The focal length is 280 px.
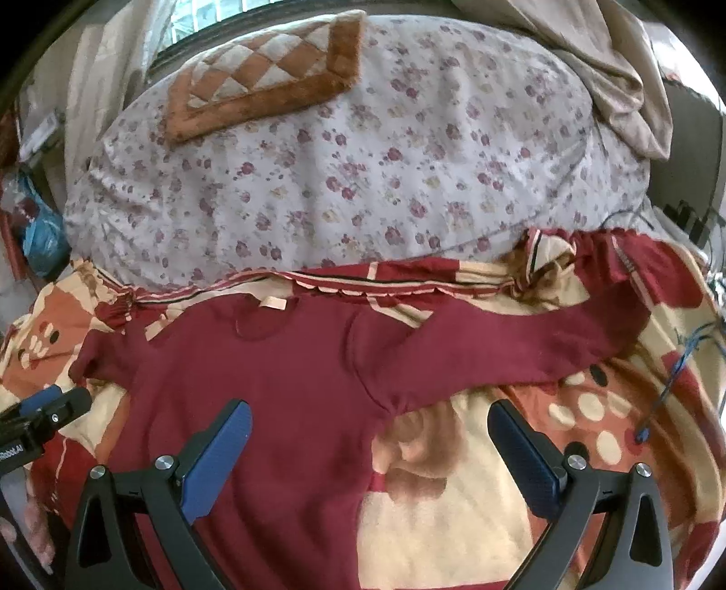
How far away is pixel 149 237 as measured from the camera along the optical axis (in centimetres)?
45.2

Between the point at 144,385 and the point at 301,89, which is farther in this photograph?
the point at 301,89

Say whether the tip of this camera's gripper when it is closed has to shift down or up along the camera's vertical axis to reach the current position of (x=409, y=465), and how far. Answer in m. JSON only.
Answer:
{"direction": "down", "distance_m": 0.089}

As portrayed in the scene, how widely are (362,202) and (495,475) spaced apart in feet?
1.346

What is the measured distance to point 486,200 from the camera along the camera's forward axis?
40.9cm

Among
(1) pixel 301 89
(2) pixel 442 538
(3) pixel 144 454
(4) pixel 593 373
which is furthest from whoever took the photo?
(1) pixel 301 89

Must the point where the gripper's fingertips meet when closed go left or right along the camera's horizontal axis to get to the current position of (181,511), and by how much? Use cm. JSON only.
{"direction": "left", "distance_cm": 4.8}

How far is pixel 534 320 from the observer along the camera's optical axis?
34.1 centimetres

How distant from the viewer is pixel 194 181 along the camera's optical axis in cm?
42.1

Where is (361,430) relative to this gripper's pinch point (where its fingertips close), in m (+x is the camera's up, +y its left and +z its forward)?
(-0.059, 0.004, 0.105)

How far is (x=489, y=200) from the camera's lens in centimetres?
40.9

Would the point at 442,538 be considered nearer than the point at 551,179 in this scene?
Yes

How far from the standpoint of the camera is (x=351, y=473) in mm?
209

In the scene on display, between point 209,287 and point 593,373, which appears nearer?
point 593,373

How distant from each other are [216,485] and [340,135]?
48.3 cm

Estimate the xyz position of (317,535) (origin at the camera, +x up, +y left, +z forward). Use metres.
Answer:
(-0.168, 0.037, 0.172)

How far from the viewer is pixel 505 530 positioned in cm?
16.1

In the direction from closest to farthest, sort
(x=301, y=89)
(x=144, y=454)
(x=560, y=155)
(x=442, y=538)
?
(x=442, y=538) → (x=144, y=454) → (x=301, y=89) → (x=560, y=155)

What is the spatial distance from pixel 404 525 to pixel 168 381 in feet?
1.032

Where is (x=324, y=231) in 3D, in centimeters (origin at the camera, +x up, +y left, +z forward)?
(14.5, 6.4, 43.0)

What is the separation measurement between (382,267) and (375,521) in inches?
13.77

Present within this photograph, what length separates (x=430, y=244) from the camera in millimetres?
427

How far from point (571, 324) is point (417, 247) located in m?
0.263

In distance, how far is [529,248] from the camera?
38.7cm

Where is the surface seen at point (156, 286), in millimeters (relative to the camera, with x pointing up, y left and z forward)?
(75, 439, 470)

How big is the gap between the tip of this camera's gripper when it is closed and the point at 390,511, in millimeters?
133

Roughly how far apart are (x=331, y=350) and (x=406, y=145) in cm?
35.6
